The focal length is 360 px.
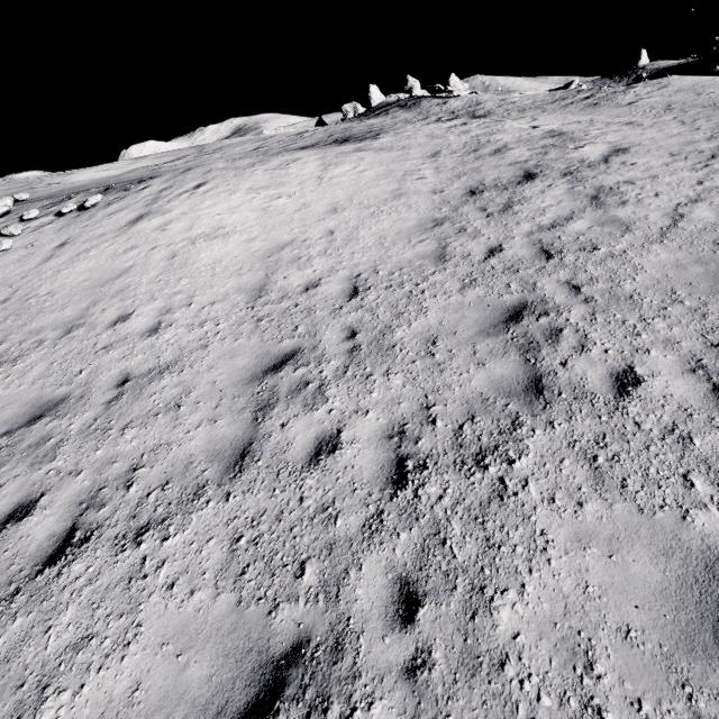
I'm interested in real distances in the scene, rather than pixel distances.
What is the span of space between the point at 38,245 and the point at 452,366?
12972 mm

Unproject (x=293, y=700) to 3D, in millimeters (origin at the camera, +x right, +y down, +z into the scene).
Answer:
(-546, 2832, 2986)

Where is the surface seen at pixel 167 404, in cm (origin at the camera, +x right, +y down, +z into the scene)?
(-308, 73, 577)

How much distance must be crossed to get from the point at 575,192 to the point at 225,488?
1109cm

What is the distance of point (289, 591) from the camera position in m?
3.59

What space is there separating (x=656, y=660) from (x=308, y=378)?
4787 millimetres

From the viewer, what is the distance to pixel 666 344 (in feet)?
17.1

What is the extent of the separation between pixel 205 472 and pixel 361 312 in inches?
150

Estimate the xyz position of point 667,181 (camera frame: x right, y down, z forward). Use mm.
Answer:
(8143, -4702, 9492)

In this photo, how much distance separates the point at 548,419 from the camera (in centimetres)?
455

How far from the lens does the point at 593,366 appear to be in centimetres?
508

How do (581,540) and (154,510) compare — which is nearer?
(581,540)

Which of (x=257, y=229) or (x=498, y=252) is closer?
(x=498, y=252)

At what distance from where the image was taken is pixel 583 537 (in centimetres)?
351

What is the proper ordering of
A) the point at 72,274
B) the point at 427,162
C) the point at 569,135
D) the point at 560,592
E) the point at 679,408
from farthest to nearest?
the point at 569,135 → the point at 427,162 → the point at 72,274 → the point at 679,408 → the point at 560,592

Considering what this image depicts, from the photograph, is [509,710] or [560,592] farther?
[560,592]

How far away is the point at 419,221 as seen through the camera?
948 cm

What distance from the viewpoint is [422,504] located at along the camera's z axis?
401 cm

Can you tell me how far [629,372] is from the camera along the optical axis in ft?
16.1

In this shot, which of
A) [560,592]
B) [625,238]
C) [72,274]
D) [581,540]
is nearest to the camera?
[560,592]

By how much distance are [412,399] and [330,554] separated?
7.50 feet

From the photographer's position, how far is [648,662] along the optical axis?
281cm

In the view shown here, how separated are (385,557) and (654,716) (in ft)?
7.29
